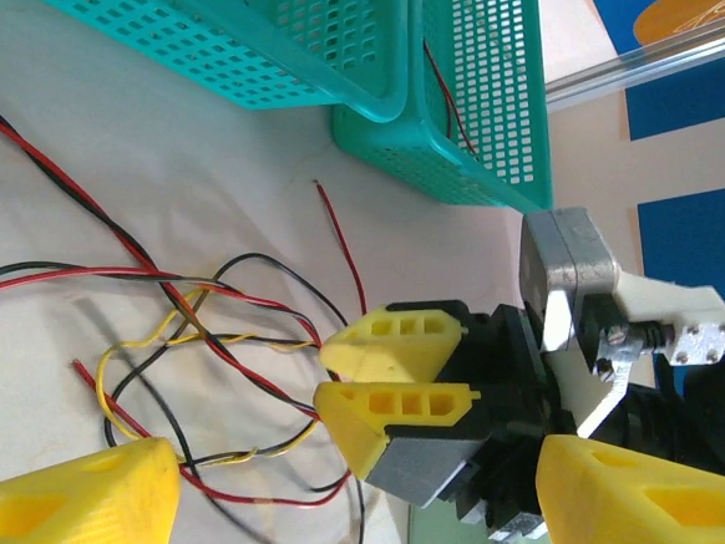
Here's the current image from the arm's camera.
The spot at column 191, row 70 lies at roughly 0.281 m from the camera.
The camera sees the spot at column 594, row 461 at a depth of 0.078 m.
Between the spot at column 21, row 40 and the spot at column 51, row 520, the nearer to the camera turns out to be the spot at column 51, row 520.
The depth of the spot at column 65, row 30 is 0.246 m.
The Euclidean distance from the spot at column 51, row 520 to the spot at column 21, row 40 measures 0.252 m.
The spot at column 606, row 530 appears at a camera distance of 0.071 m.
